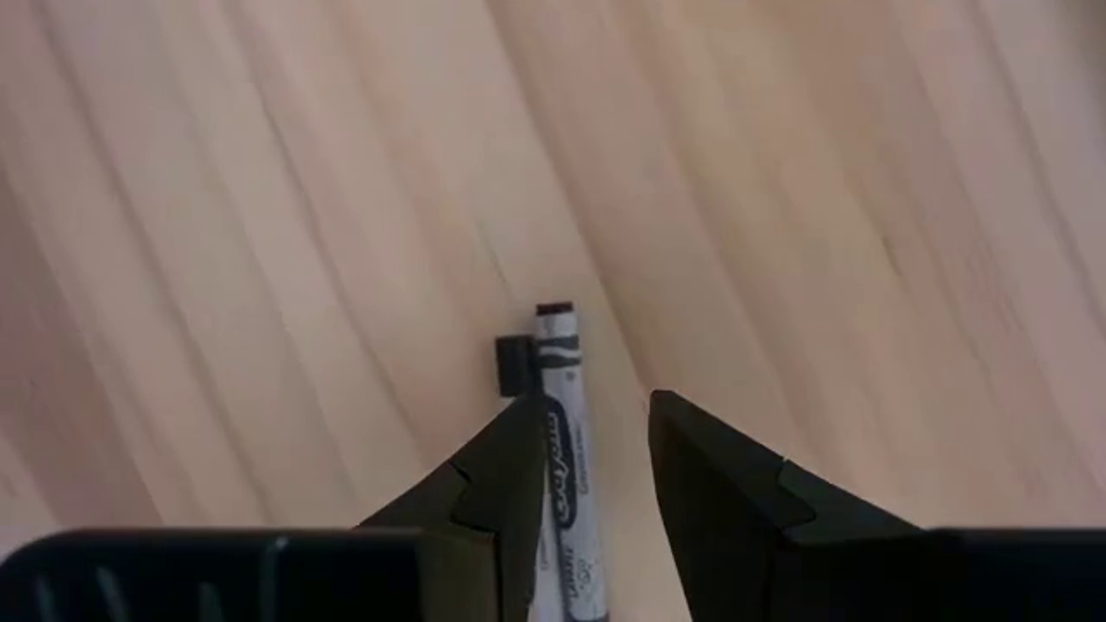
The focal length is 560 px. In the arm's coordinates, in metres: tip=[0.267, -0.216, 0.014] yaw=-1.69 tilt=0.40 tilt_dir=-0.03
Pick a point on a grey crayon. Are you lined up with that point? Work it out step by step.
Grey crayon: at (562, 431)
Where the gripper would land: (596, 399)
Offset right in the picture ≈ -0.007 m
Offset up in the picture ≈ -0.006 m
Picture right, in the arm's axes = (cos(yaw), sin(yaw)) = (cos(-1.69), sin(-1.69)) = (-0.119, -0.993)
Picture up, in the arm's axes = (-sin(yaw), cos(yaw)) = (0.993, -0.119)
Move = offset right × picture right + offset up × picture up = -0.007 × (-0.119, -0.993) + (-0.006) × (0.993, -0.119) = (-0.005, 0.008) m
Goal = tip + move = (0.267, -0.216) + (-0.005, 0.008) = (0.262, -0.208) m
Distance to move = √((-0.005)² + 0.008²) = 0.009 m
Lined up (within 0.02 m)? 0.009 < 0.02, so yes
